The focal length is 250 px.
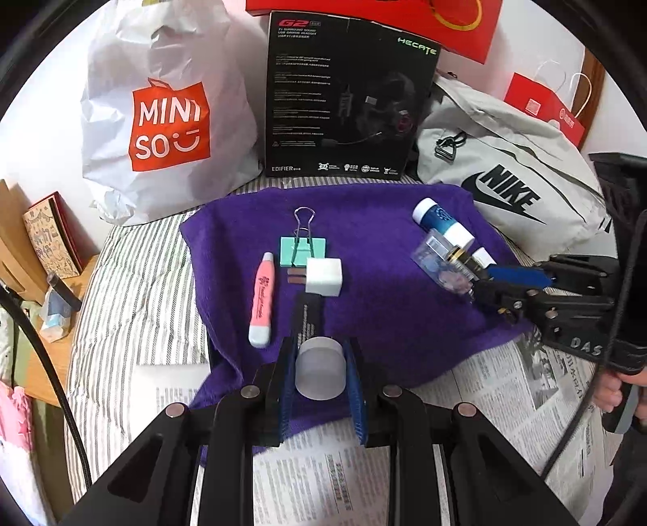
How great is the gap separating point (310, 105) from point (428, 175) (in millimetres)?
214

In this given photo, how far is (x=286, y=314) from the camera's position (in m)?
0.203

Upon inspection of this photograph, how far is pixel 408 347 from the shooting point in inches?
7.68

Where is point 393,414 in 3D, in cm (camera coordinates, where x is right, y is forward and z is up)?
(2.4, 7.1, -4.4)

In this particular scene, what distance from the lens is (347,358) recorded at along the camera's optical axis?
107 millimetres

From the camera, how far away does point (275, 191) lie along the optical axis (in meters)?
0.247

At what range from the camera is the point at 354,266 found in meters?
0.239

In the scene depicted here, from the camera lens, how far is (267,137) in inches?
10.72

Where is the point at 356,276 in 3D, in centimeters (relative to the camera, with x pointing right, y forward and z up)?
(3.4, 23.3, 0.5)

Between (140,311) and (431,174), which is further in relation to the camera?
(431,174)

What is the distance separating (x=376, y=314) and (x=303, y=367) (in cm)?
12.2

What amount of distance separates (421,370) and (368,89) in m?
0.313

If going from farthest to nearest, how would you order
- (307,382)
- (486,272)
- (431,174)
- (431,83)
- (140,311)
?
(431,174), (431,83), (140,311), (486,272), (307,382)

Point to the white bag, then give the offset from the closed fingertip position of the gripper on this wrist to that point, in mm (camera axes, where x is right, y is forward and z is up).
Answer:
(161,117), offset (-142, 22, 181)

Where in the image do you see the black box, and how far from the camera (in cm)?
[344, 96], 24.1 cm

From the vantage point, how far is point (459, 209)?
29.7 centimetres

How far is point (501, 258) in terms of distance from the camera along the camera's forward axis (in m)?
0.248

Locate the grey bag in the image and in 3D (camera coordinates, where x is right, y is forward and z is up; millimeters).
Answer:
(509, 178), at (272, 256, 147)

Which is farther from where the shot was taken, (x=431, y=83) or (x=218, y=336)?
(x=431, y=83)

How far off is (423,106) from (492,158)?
126mm
